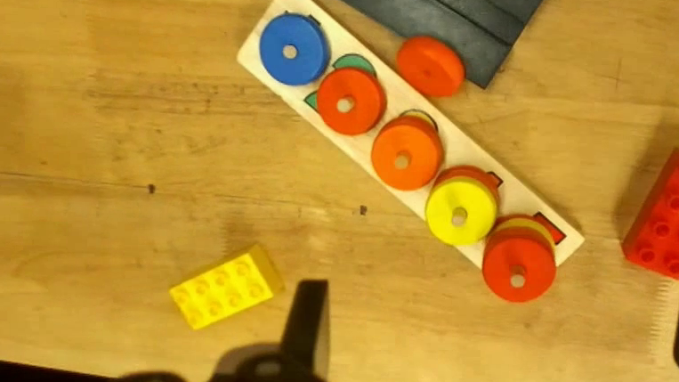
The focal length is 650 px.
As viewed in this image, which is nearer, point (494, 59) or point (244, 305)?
point (494, 59)

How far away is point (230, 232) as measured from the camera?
422mm

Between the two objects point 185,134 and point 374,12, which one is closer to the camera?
point 374,12

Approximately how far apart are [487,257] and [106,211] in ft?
0.838

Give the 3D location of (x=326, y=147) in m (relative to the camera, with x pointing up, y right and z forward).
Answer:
(0.026, -0.007, 0.387)

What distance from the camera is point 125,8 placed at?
1.292 feet

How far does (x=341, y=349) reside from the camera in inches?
16.84

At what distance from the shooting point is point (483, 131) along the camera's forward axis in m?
0.361

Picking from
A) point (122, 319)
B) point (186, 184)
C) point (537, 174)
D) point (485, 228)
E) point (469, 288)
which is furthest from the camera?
point (122, 319)

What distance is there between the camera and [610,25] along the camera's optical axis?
328 millimetres

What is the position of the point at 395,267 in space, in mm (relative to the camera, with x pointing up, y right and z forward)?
(-47, 35, 400)

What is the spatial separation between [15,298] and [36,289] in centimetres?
2.0

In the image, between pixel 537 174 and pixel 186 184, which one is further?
pixel 186 184

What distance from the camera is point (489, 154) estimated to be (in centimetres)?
36.2

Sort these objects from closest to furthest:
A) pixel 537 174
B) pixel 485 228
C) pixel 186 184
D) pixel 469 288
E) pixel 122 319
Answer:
pixel 485 228, pixel 537 174, pixel 469 288, pixel 186 184, pixel 122 319

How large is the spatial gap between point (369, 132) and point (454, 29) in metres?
0.071

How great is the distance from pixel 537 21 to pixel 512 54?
0.067 ft

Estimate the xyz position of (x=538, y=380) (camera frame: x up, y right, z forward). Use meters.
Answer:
(-0.119, 0.125, 0.397)

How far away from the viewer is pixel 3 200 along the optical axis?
45.9 centimetres

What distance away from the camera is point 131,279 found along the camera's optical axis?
453mm

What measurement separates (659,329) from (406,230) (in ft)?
0.522

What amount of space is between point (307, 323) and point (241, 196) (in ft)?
0.938

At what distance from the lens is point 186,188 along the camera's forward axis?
42.0 centimetres
